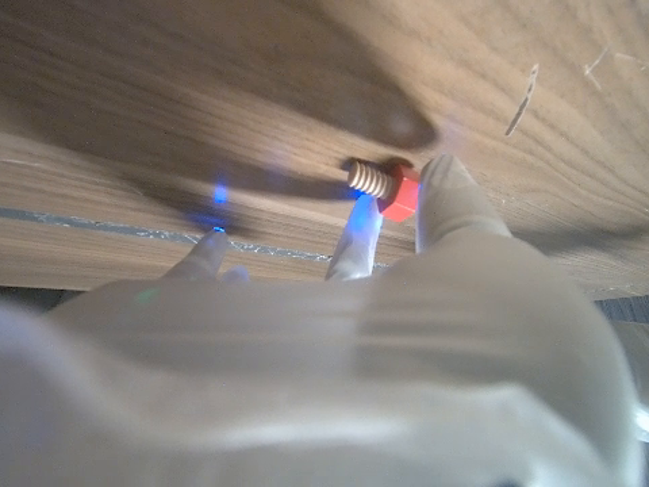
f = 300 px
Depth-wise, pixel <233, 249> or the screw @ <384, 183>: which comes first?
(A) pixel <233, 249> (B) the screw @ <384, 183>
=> (B) the screw @ <384, 183>
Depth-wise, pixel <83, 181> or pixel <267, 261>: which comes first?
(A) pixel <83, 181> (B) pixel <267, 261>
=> (A) pixel <83, 181>
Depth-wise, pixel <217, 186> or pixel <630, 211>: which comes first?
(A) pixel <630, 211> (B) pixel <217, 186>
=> (B) pixel <217, 186>
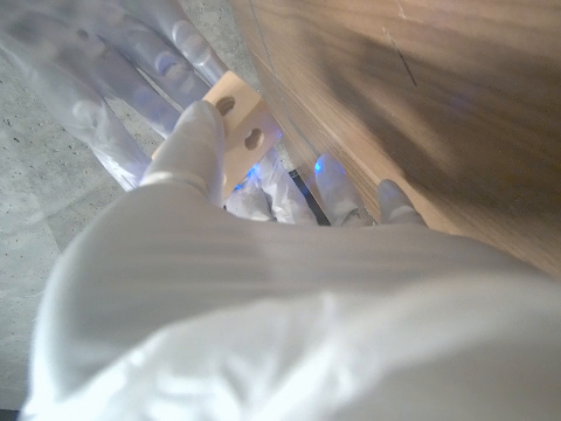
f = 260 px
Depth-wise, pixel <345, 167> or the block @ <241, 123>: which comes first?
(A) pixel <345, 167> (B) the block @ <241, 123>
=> (B) the block @ <241, 123>
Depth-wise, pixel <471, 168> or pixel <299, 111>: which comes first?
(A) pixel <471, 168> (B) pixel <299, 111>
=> (A) pixel <471, 168>
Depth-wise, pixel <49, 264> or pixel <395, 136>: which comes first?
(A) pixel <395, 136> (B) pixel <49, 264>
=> (A) pixel <395, 136>
